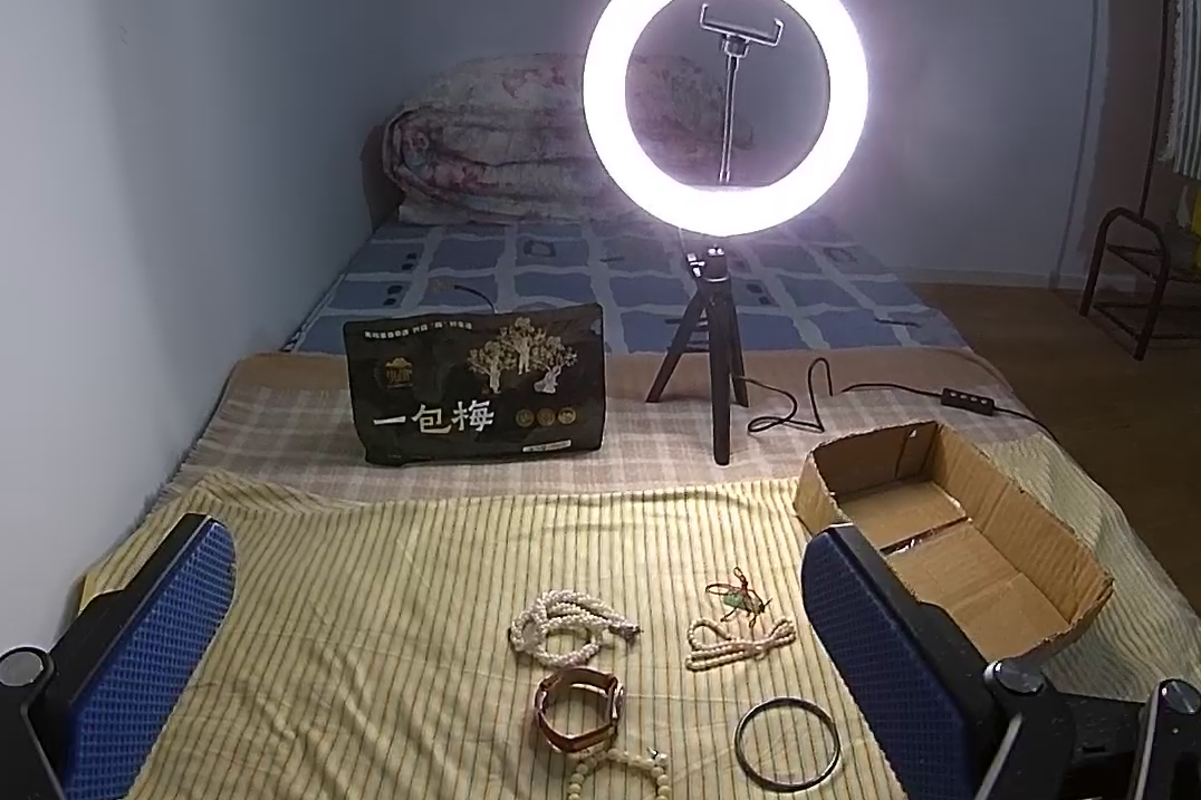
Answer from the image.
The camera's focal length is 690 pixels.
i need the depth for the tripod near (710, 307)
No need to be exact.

64 centimetres

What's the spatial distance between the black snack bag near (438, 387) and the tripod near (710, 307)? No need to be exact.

27 centimetres

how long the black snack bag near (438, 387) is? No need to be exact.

24 centimetres

